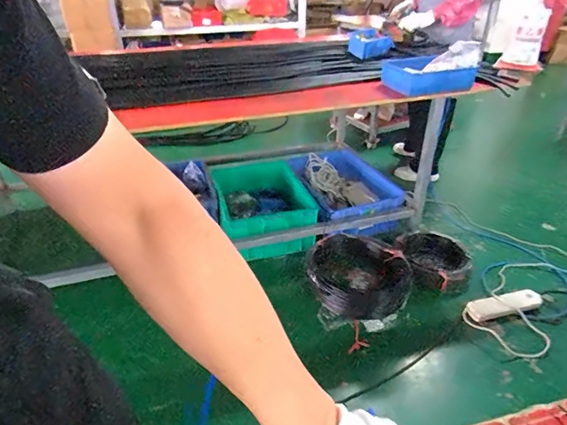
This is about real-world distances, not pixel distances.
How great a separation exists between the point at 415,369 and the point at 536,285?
64.1 cm

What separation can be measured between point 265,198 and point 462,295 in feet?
3.263

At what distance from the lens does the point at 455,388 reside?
133.8 centimetres

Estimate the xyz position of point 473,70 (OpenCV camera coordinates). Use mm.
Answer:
(624, -468, 1372)

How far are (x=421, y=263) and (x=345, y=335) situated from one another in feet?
1.454

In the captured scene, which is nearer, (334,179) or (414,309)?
(414,309)

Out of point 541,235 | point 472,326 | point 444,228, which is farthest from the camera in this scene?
point 541,235

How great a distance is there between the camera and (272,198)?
2041 millimetres

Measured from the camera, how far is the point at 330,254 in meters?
1.778

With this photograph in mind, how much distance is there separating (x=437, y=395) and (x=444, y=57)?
44.26 inches

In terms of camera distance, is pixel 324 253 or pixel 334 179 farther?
pixel 334 179

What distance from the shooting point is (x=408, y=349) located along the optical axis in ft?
4.760

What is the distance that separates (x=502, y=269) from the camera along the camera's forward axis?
1731 mm

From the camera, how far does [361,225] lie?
185.4 centimetres

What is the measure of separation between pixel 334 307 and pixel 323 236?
369 mm

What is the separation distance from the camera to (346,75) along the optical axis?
1.686 meters

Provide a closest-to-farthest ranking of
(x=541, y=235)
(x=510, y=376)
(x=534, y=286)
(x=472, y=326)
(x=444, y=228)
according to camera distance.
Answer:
(x=510, y=376), (x=472, y=326), (x=534, y=286), (x=444, y=228), (x=541, y=235)

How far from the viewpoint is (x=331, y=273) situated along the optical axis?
1.707 meters

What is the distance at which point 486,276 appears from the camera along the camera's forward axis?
1687 mm

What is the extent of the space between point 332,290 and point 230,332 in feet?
4.267

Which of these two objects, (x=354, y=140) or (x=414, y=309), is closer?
(x=414, y=309)

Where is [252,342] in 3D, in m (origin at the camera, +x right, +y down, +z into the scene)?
(-0.025, 0.105, 0.332)

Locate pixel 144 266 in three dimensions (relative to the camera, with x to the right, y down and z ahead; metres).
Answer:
(-0.110, 0.043, 0.327)
